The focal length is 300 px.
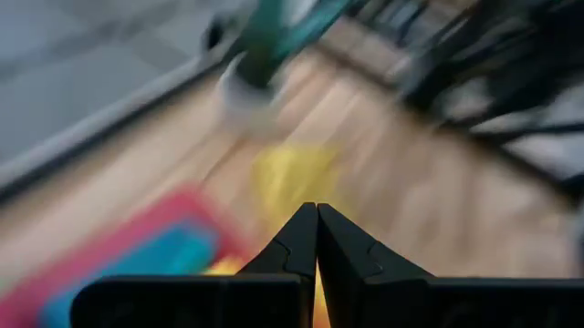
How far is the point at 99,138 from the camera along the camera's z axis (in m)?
0.393

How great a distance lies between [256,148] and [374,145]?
220mm

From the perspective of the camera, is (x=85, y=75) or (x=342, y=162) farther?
(x=85, y=75)

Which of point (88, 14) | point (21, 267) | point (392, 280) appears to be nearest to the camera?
point (392, 280)

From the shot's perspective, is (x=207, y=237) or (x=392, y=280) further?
(x=207, y=237)

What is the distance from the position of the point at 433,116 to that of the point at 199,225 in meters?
0.544

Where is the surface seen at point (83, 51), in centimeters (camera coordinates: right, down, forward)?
(-124.6, -68.3, 173.0)

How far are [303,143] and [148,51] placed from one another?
1821 millimetres

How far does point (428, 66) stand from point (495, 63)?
0.125 m

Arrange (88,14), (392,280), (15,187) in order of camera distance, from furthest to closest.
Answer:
(88,14), (15,187), (392,280)

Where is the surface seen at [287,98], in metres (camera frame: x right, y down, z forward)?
(-0.011, -0.125, 0.547)

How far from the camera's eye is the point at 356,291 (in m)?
0.061

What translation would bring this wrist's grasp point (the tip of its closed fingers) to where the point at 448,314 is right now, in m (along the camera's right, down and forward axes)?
(0.009, -0.001, -0.074)

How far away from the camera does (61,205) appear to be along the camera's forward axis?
0.332m

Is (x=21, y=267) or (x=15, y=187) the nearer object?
(x=21, y=267)

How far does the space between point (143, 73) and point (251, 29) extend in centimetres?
164.9

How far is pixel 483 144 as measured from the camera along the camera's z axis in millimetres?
637

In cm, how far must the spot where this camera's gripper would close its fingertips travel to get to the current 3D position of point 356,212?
34.4

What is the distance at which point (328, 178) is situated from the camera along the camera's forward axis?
46.5cm

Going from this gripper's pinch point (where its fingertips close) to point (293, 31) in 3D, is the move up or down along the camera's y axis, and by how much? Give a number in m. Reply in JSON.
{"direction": "up", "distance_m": 0.201}

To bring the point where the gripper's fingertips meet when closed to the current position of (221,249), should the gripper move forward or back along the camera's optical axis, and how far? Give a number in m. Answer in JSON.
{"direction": "forward", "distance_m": 0.235}

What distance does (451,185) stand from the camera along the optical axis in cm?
53.3

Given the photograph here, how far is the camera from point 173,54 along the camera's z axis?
6.328ft

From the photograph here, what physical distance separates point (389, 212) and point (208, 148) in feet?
0.956

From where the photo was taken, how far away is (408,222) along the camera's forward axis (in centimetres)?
45.6

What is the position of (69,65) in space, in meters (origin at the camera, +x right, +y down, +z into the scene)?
(-1.261, -0.572, 1.644)

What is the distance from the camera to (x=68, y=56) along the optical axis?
1.678m
